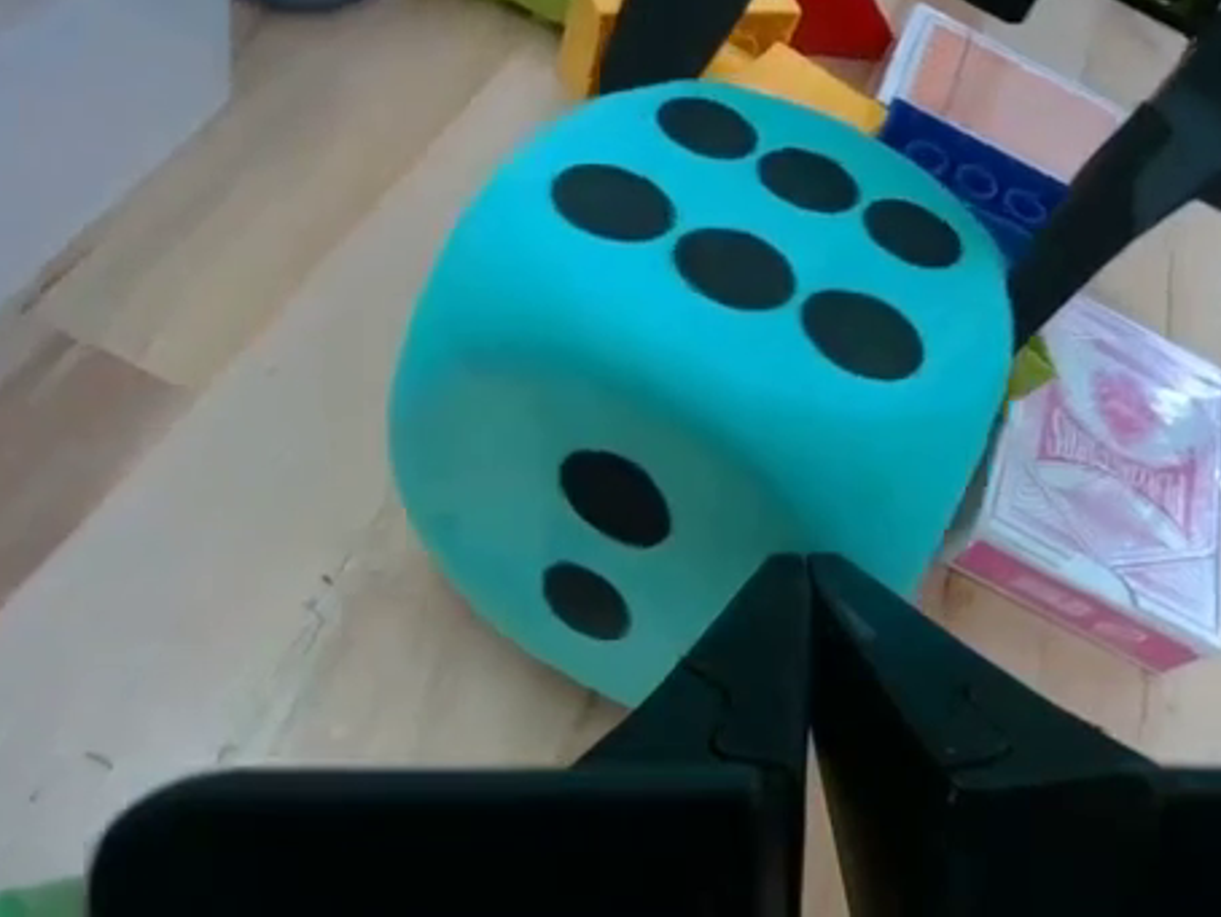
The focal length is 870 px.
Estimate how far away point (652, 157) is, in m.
0.126
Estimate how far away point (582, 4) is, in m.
0.231
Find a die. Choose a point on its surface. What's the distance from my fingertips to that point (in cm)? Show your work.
Where the fingertips would meet: pixel (815, 593), depth ≈ 11.0 cm
Die: pixel (673, 461), depth ≈ 10.9 cm
Forward = object depth - fingertip depth = 10.9 - 11.0 = -0.1 cm
Right of the fingertips ≈ -1.8 cm
Down from the fingertips ≈ -1.7 cm
Total distance = √(forward² + right² + down²) = √((-0.1)² + (-1.8)² + (-1.7)²) = 2.5 cm
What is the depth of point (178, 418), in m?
0.173
